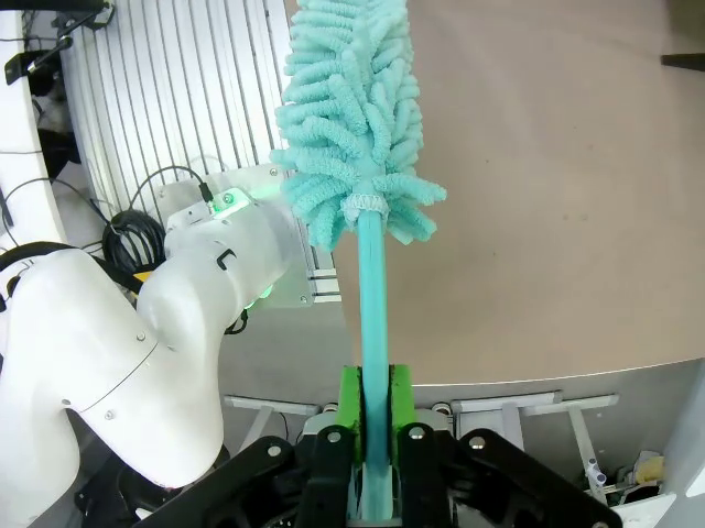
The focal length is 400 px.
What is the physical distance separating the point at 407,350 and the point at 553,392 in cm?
124.6

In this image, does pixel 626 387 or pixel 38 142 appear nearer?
pixel 38 142

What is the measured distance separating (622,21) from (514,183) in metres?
0.213

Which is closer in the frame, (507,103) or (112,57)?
(507,103)

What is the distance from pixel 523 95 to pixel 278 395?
1.561 meters

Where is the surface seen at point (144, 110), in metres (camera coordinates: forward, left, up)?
(0.551, 0.312, 0.263)

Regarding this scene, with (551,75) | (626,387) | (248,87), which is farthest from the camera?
(626,387)

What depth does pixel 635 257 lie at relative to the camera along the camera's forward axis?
14.24 inches

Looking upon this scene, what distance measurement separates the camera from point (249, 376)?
166.1cm

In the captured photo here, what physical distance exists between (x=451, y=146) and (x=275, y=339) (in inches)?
49.97

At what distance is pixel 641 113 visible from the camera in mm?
295

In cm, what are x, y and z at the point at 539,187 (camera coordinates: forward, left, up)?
(36.7, -20.0, 8.9)

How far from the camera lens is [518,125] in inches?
13.62

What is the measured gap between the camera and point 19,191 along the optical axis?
60.7 cm

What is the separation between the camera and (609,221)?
0.356m

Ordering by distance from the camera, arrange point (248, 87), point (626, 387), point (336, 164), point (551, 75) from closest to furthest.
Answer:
point (336, 164) → point (551, 75) → point (248, 87) → point (626, 387)

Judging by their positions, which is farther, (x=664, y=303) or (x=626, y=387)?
(x=626, y=387)

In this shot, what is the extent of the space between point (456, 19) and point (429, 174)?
0.529 ft

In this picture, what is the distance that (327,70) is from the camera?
14.6cm

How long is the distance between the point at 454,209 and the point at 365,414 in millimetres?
324

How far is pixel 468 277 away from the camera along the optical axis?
1.427 ft

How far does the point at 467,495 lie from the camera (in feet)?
0.308

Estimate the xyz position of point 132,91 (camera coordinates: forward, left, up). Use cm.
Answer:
(54.4, 33.7, 29.7)
